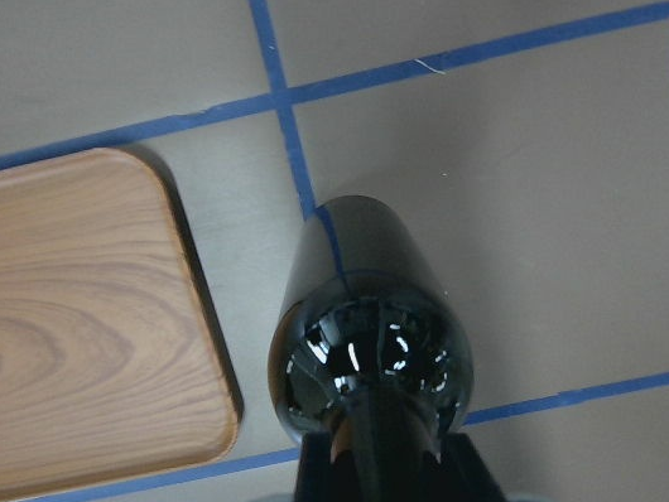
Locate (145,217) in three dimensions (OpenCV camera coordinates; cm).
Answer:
(-12.3, -2.2, 38.5)

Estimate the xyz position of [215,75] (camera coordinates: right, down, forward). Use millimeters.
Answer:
(-73, -108, 363)

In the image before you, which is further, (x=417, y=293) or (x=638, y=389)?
(x=638, y=389)

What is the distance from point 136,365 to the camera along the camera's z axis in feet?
1.354

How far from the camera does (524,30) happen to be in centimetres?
35.4

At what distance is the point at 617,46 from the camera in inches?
13.97

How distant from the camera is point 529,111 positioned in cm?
36.6

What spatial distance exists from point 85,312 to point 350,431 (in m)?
0.304

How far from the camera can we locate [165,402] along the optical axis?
42.0cm

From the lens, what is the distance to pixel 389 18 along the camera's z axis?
0.353 m

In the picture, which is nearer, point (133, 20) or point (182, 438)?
point (133, 20)

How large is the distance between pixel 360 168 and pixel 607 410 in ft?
0.823

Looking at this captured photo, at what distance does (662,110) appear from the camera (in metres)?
0.364

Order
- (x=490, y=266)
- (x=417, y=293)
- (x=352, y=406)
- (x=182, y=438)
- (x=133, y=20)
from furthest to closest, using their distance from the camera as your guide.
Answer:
(x=182, y=438), (x=490, y=266), (x=133, y=20), (x=417, y=293), (x=352, y=406)

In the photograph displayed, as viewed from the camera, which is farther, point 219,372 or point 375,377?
point 219,372

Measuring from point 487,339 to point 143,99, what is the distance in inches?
10.93

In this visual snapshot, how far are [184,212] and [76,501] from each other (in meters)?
0.246

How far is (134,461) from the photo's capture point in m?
0.433

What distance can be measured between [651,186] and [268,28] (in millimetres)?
263

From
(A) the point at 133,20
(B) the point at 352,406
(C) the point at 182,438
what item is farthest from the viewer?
(C) the point at 182,438

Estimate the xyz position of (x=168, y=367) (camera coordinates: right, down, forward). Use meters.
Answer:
(-0.117, 0.082, 0.413)

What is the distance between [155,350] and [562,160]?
30.1cm

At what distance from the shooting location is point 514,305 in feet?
1.310
